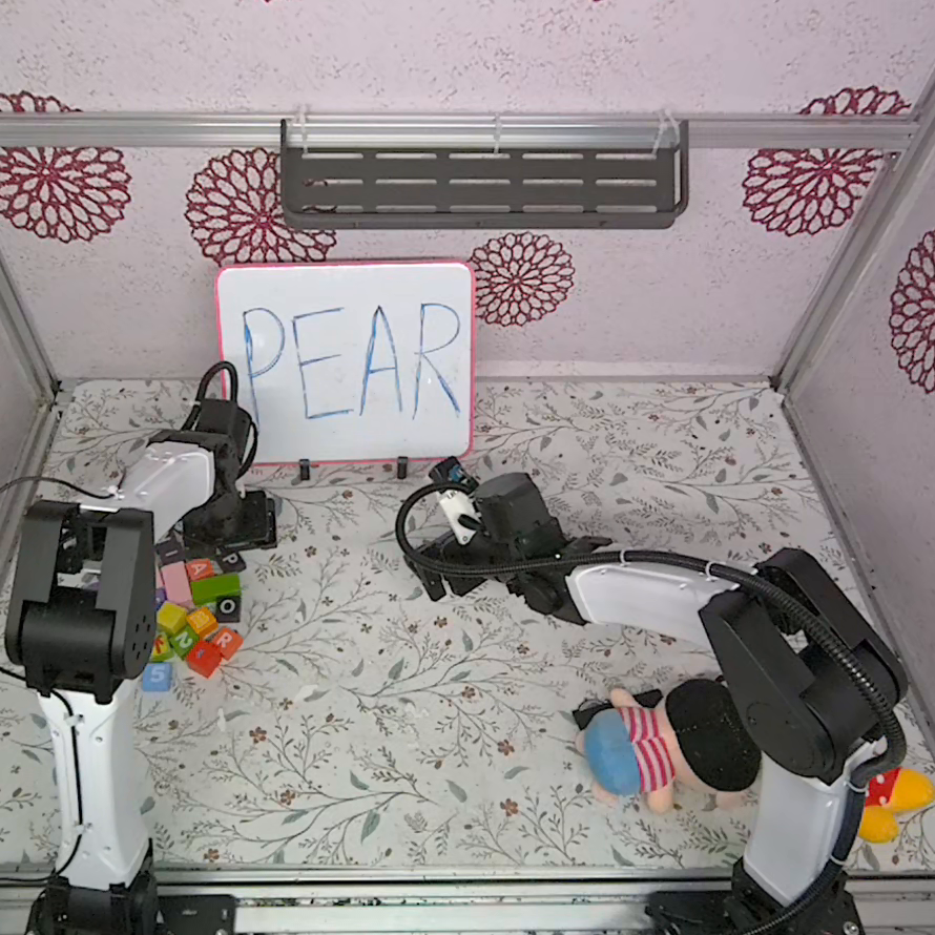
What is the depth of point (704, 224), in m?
1.080
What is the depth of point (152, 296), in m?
1.155
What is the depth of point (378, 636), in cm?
96.3
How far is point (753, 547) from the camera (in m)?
1.045
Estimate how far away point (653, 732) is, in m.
0.814
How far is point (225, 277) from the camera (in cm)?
104.2
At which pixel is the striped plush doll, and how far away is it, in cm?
(682, 745), 80.6 cm
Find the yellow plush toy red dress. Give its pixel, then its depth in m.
(892, 792), 0.794 m
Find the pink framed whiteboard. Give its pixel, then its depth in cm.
(337, 364), 107.0 cm
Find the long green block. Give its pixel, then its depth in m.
(206, 590), 0.995 m
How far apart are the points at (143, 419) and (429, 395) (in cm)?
44.4
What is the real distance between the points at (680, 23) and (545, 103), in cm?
16.3
